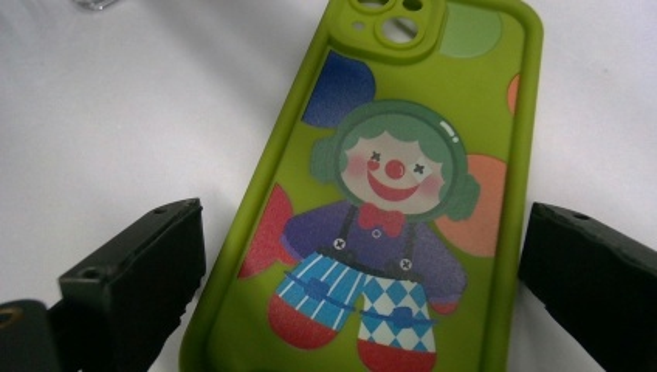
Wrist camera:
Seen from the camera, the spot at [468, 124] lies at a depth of 4.0 in.
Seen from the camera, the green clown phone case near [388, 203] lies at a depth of 3.7 in.
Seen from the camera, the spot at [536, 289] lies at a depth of 3.2 in.
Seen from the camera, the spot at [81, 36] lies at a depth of 5.2 in.
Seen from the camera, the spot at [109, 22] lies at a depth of 5.3 in.
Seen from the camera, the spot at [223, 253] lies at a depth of 3.5 in.
